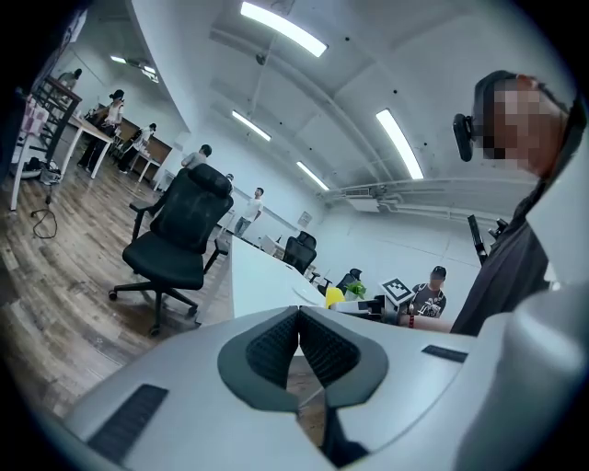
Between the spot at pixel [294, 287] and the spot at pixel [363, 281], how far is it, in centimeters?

roughly 285.2 centimeters

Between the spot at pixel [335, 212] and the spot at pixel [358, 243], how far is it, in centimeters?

roughly 190.2 centimeters

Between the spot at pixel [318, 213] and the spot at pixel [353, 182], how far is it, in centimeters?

roughly 198.8 centimeters

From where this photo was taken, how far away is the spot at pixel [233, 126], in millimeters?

It's about 3704 millimeters away.

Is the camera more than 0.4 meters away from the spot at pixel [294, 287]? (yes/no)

Yes

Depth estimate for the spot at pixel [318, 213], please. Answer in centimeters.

About 557.2 centimeters.

